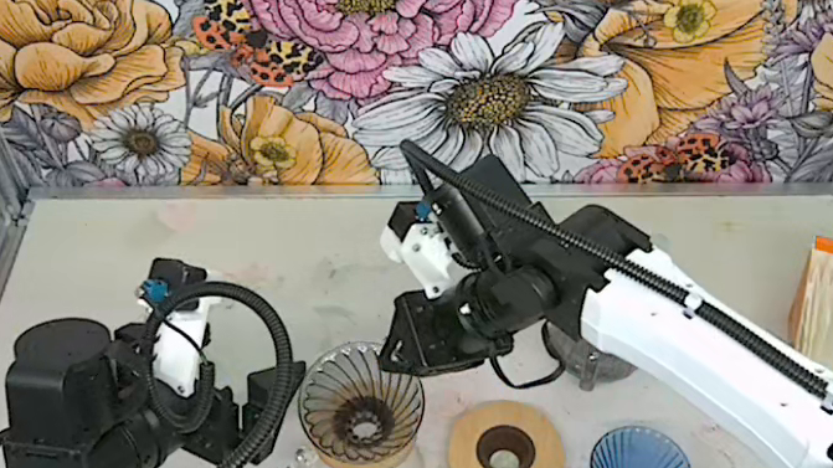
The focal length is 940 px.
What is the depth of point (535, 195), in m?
1.267
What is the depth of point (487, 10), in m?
1.077
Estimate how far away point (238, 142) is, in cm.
122.5
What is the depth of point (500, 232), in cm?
67.2
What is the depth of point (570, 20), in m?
1.082
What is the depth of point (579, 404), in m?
1.015
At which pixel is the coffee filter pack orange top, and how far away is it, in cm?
(824, 304), 101.5 cm
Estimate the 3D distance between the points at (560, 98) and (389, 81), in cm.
21.4
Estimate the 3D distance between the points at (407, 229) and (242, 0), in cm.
43.6
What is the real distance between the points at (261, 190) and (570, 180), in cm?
42.0
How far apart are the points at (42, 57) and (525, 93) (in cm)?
58.2
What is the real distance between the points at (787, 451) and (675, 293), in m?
0.115
